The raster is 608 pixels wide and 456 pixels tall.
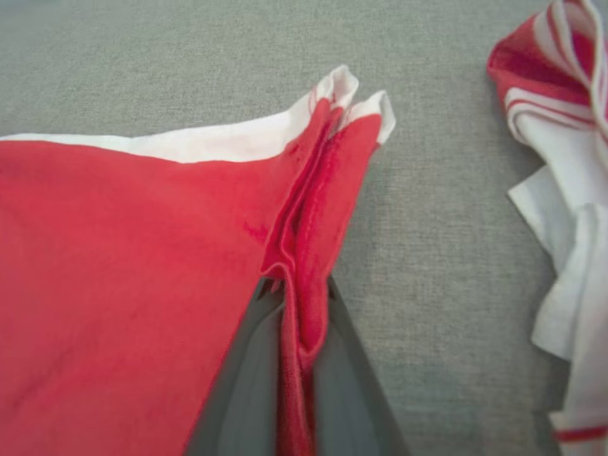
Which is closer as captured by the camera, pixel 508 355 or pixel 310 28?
pixel 508 355

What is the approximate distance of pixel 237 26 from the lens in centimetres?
19.0

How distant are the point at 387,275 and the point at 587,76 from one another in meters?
0.098

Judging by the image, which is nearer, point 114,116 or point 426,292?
point 426,292

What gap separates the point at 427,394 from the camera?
10.7 centimetres

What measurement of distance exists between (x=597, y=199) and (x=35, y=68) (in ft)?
1.073

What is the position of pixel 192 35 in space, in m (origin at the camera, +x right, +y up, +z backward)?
(-0.072, 0.124, -0.192)

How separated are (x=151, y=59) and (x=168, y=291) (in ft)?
0.502

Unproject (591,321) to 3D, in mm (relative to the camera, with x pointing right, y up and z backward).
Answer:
(82, -27, -91)

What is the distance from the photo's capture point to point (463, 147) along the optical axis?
14.0 cm

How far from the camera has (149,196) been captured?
5.62 inches

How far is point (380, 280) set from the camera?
0.122 meters

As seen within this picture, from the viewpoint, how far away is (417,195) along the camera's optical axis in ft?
0.438

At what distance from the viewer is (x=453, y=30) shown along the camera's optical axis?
0.167m

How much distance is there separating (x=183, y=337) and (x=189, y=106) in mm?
123

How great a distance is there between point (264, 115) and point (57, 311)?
0.442 feet

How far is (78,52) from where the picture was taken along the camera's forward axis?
20.5 centimetres

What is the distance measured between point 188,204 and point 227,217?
0.82 inches

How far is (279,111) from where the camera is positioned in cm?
15.8

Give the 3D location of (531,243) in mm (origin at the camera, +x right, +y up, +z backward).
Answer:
(86, -6, -122)

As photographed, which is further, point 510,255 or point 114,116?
point 114,116
